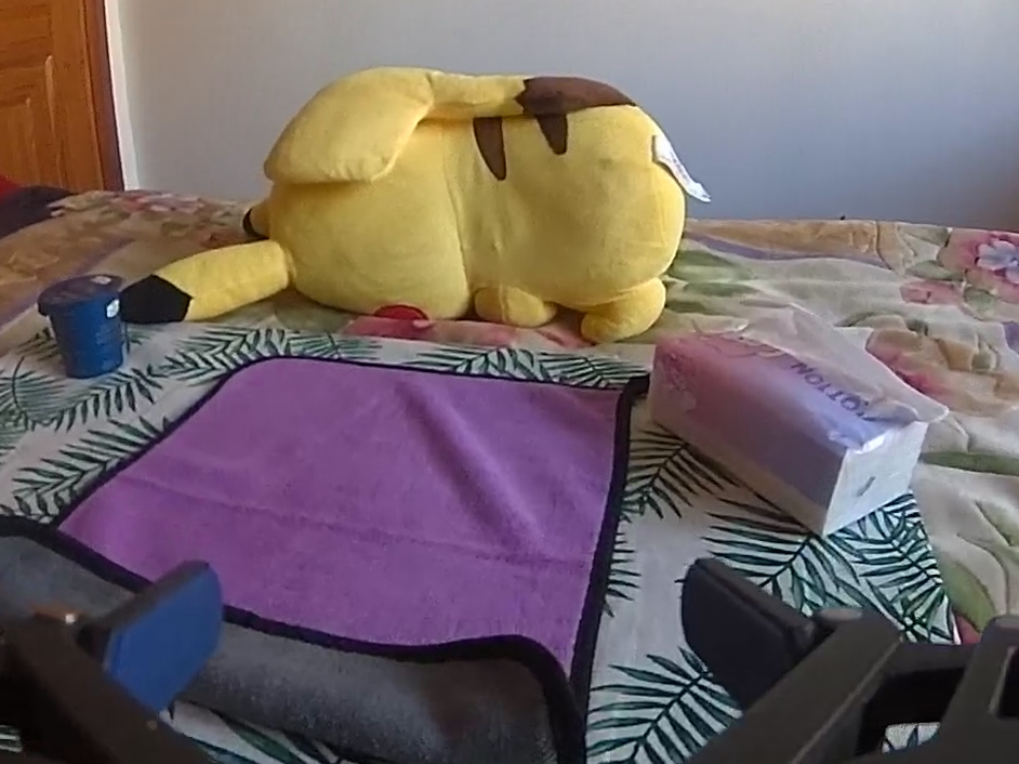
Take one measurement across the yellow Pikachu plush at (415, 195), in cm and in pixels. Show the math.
True size ≈ 22.1 cm
Opposite edges: (411, 311), (421, 69)
Size in the image = √((421 - 411)² + (311 - 69)²) = 242 px
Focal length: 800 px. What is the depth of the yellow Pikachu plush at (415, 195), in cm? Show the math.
Distance from the camera = focal length × true size / size in the image = 800 × 22.1 / 242 = 73.1 cm
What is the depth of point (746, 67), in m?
1.465
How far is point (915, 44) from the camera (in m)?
1.325
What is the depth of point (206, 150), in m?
1.904
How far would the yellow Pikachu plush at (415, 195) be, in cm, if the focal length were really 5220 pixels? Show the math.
Distance from the camera = focal length × true size / size in the image = 5220 × 22.1 / 242 = 476.7 cm
